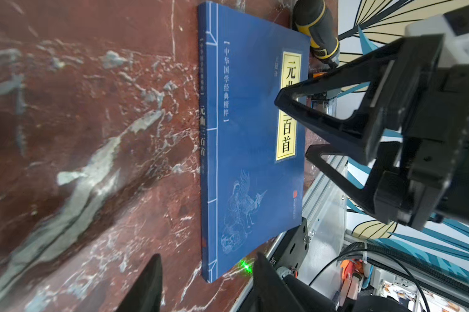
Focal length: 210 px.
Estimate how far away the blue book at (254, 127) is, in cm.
17.0
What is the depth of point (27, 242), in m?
0.088
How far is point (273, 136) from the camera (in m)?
0.191
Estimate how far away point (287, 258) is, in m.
0.270
